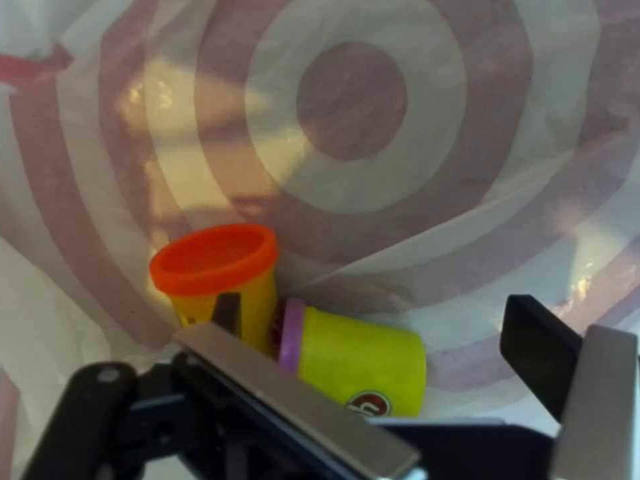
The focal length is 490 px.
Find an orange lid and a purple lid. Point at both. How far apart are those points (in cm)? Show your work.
Orange lid: pixel (224, 254), depth ≈ 19.9 cm
Purple lid: pixel (295, 305), depth ≈ 19.1 cm
Offset in the image plane ≈ 3.5 cm
Depth offset = 19.9 - 19.1 = 0.8 cm
Straight-line distance = √(offset in the image plane² + depth offset²) = √(3.5² + 0.8²) = 3.6 cm
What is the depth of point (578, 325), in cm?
19.4
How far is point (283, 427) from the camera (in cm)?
8.3
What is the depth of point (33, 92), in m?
0.217
